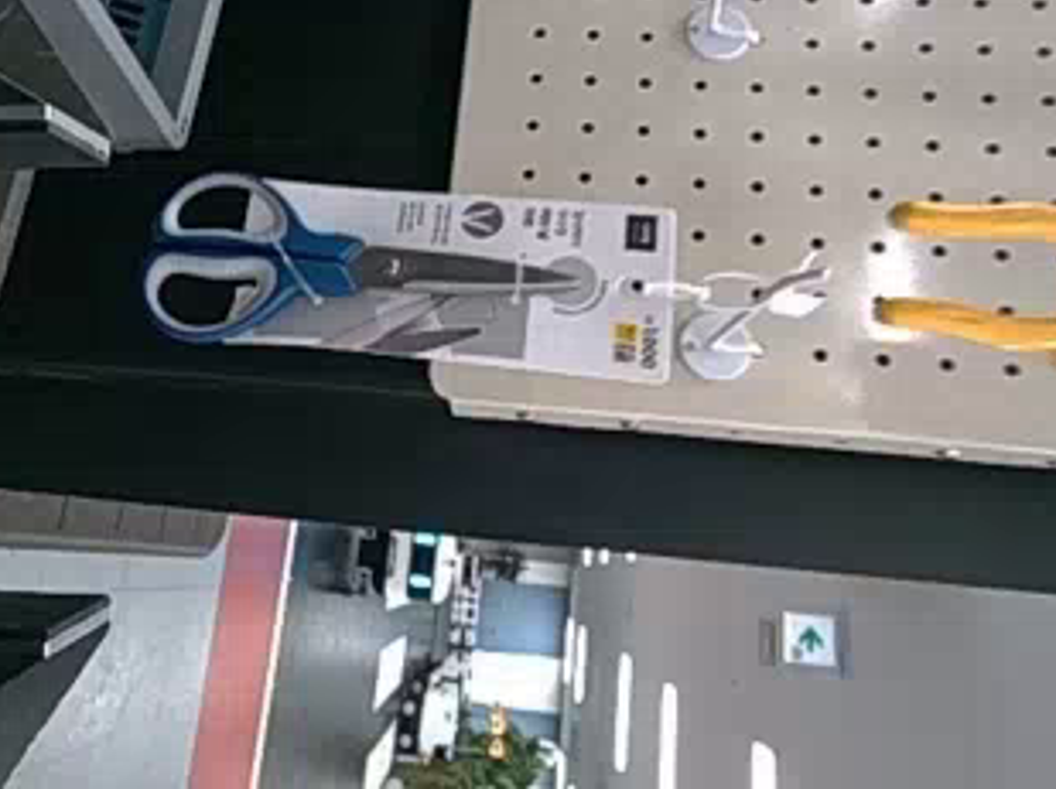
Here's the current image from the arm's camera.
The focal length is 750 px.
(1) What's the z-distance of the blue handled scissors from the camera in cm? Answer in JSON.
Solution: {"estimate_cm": 29.1}
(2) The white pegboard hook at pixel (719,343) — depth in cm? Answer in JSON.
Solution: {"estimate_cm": 35.0}
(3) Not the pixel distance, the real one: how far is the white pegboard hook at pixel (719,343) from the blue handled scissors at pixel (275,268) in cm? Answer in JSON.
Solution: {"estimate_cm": 20.7}
